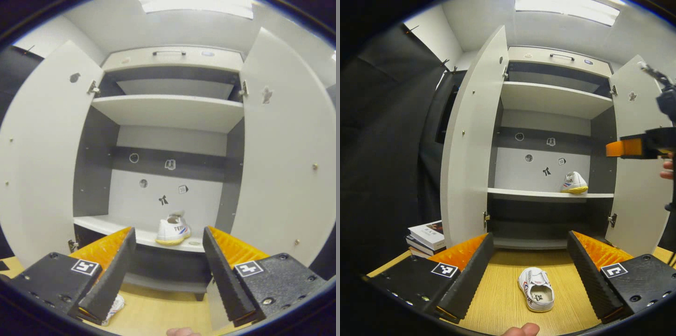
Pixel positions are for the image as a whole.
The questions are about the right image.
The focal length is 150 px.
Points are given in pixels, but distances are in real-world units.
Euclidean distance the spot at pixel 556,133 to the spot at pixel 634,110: 0.405 m
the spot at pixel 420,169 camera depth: 0.927 m
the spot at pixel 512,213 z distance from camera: 0.684 m
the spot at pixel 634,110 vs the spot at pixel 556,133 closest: the spot at pixel 634,110
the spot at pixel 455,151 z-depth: 0.231 m
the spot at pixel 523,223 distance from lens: 0.631 m
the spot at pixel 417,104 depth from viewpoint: 0.836 m
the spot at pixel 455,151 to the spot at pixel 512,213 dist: 0.541 m
